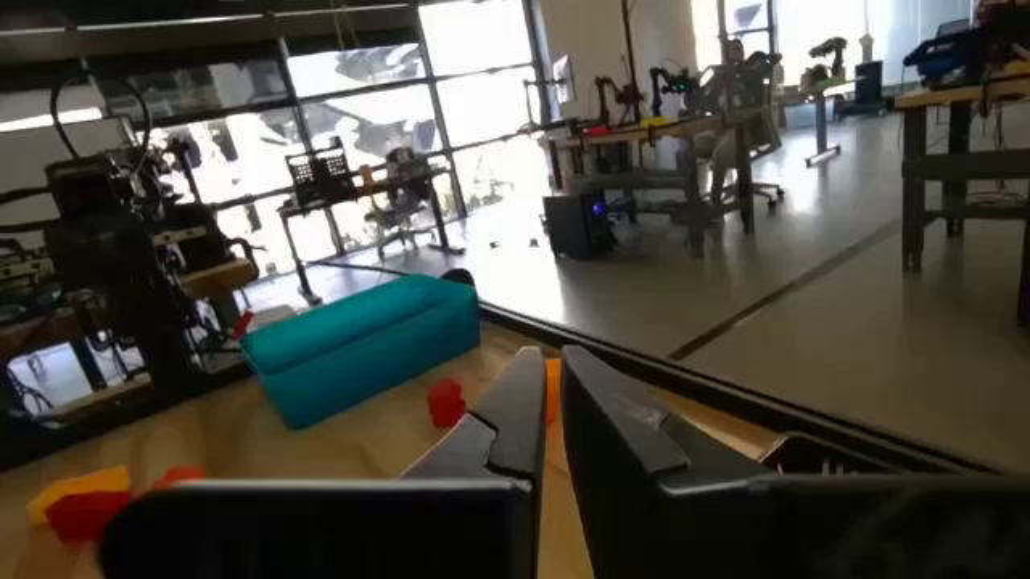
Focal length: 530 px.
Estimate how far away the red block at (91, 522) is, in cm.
42.4
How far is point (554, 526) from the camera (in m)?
0.332
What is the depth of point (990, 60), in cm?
163.7
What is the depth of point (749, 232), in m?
3.525
